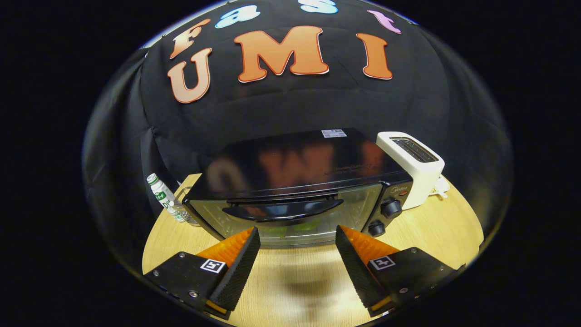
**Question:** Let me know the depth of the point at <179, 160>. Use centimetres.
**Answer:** 67.9

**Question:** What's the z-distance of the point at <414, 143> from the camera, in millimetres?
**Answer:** 295

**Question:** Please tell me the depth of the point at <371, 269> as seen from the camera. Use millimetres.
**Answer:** 59

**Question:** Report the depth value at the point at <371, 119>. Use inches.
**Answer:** 21.7

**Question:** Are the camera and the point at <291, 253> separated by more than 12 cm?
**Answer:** Yes.

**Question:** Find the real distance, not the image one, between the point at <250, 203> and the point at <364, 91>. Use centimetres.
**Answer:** 61.8

